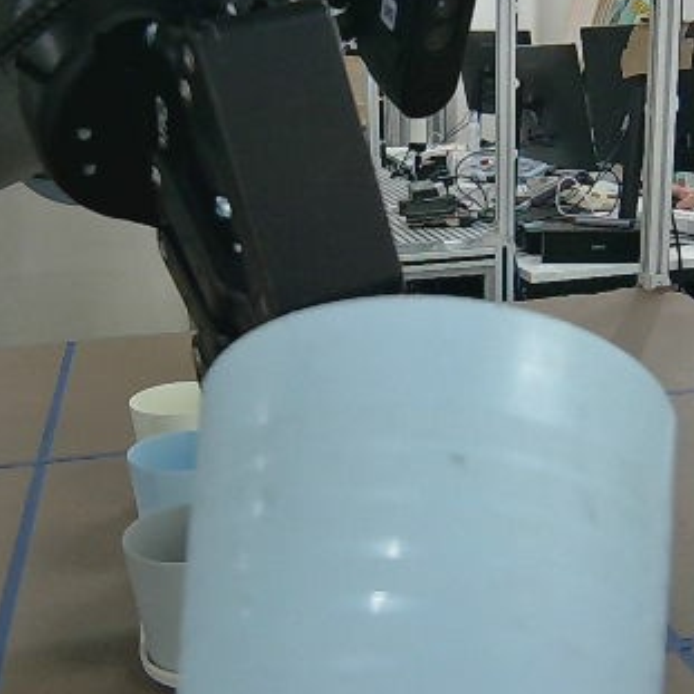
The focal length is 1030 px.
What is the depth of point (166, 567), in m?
0.568
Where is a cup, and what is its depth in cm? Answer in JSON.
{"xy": [431, 516], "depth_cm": 14.2}
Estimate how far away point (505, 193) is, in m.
2.013
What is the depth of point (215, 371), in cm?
17.2
